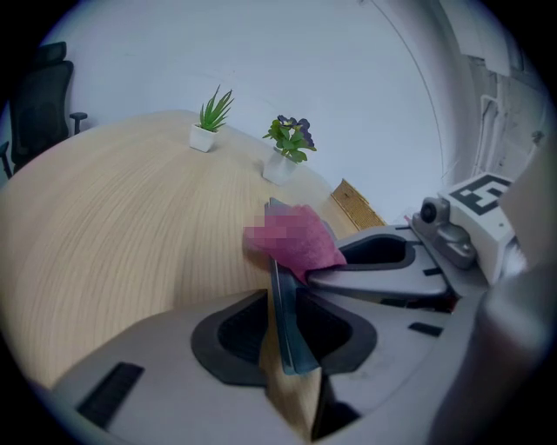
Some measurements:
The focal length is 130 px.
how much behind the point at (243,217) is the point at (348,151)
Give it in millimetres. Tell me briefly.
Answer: It's 694 millimeters farther away.
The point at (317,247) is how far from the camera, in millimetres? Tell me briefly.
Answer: Around 93 millimeters.
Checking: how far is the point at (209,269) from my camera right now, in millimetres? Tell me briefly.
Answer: Estimated at 102 millimeters.
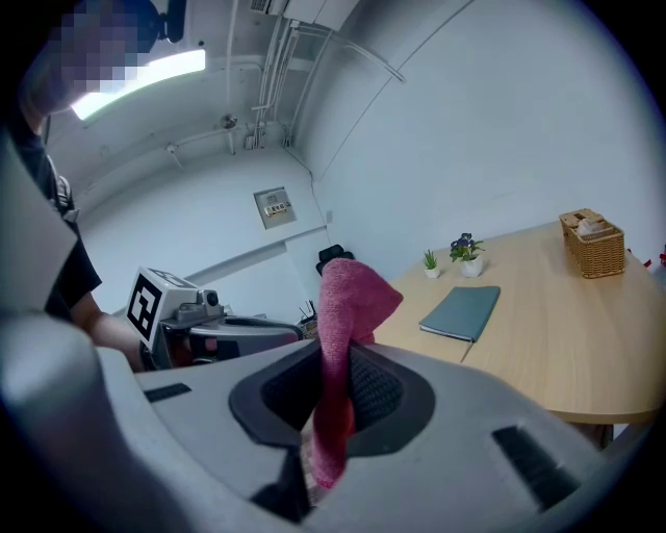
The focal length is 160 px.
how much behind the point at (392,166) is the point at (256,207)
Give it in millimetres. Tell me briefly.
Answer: It's 845 millimeters farther away.
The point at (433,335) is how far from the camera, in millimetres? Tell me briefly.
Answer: Around 322 millimeters.
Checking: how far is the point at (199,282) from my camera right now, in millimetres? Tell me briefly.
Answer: Estimated at 1673 millimeters.
